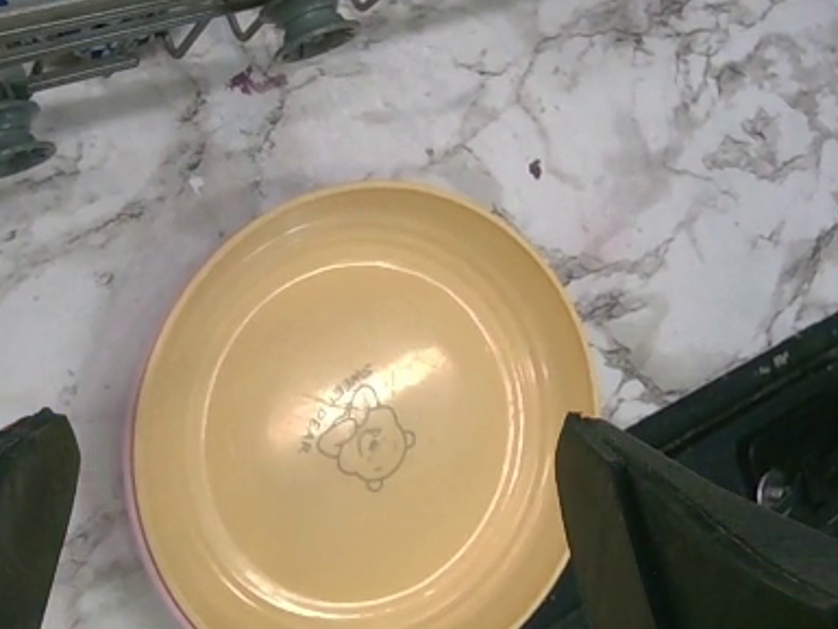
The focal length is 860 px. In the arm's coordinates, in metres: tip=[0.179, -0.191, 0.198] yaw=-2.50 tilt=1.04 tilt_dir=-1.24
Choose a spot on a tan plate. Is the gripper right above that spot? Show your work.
Tan plate: pixel (362, 384)
Where the gripper would land: (98, 420)
Gap right in the image ≈ 0.103 m
Gap up in the image ≈ 0.014 m
Image right, in the arm's axes = (cos(yaw), sin(yaw)) = (cos(-2.50), sin(-2.50)) = (-0.801, -0.598)
Image up, in the arm's axes = (-sin(yaw), cos(yaw)) = (0.598, -0.801)
Move = gap right × image right + gap up × image up = 0.103 × (-0.801, -0.598) + 0.014 × (0.598, -0.801) = (-0.074, -0.073) m
Goal = tip + move = (0.179, -0.191) + (-0.074, -0.073) = (0.105, -0.264) m
Length of the move = √((-0.074)² + (-0.073)²) = 0.104 m
Lined up (within 0.02 m)? 0.104 ≥ 0.02, so no
